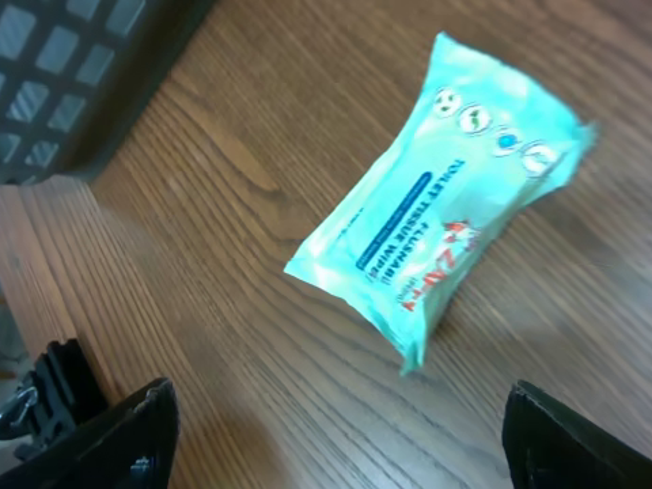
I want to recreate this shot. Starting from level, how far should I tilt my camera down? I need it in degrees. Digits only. 60
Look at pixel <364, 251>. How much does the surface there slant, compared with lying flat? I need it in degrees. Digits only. 6
